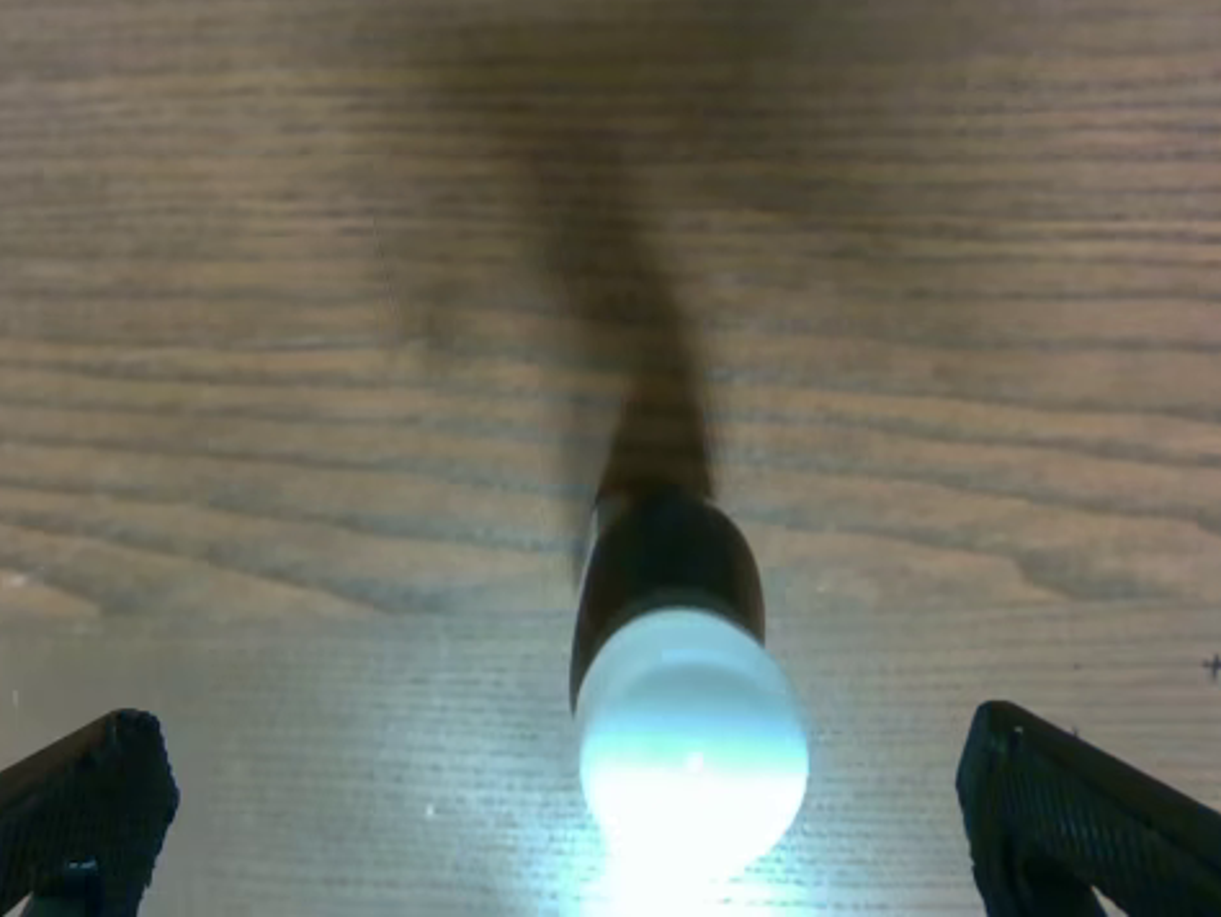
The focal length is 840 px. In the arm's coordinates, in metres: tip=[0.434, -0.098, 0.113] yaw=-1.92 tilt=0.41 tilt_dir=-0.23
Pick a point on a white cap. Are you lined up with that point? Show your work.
White cap: pixel (689, 719)
Spot straight below the gripper: (564, 560)
Gap right in the image ≈ 0.019 m
Gap up in the image ≈ 0.001 m
Image right, in the arm's axes = (cos(yaw), sin(yaw)) = (cos(-1.92), sin(-1.92)) = (-0.342, -0.940)
Image up, in the arm's axes = (-sin(yaw), cos(yaw)) = (0.940, -0.342)
Move = gap right × image right + gap up × image up = 0.019 × (-0.342, -0.940) + 0.001 × (0.940, -0.342) = (-0.006, -0.018) m
New position = tip + move = (0.434, -0.098) + (-0.006, -0.018) = (0.428, -0.116) m
Length of the move = √((-0.006)² + (-0.018)²) = 0.019 m
Lined up (within 0.02 m)? 0.019 < 0.02, so yes
